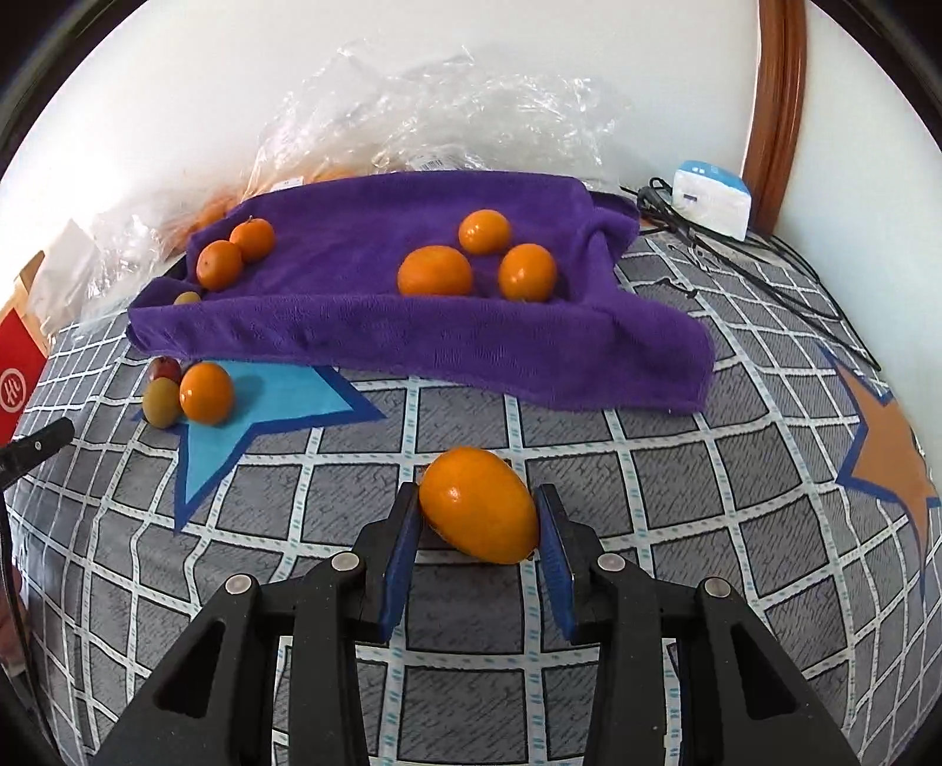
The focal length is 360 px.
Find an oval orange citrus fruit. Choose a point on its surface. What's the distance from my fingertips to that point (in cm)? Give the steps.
Where the fingertips would meet: pixel (481, 501), depth ≈ 12.9 cm
Oval orange citrus fruit: pixel (478, 510), depth ≈ 9.7 cm
Forward = object depth - fingertip depth = 9.7 - 12.9 = -3.2 cm
Right of the fingertips ≈ -0.1 cm
Down from the fingertips ≈ -0.6 cm
Total distance = √(forward² + right² + down²) = √((-3.2)² + (-0.1)² + (-0.6)²) = 3.3 cm
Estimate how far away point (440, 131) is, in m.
0.307
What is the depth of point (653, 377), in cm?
14.1
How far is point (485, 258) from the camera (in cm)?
21.6
